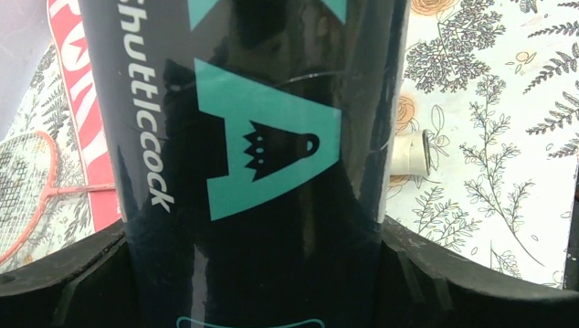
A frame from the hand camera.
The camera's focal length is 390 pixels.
Could you check if the spot at pixel (574, 148) is closer to the camera than 35 cm?
Yep.

Quick sanity check: the spot at pixel (44, 109) more than 30 cm out from the camera?
Yep.

Give me the range from the camera to the spot at pixel (578, 169).
Roughly 24.1 cm from the viewpoint.

So is the spot at pixel (458, 68) further from the camera than 10 cm, would you say?
Yep.

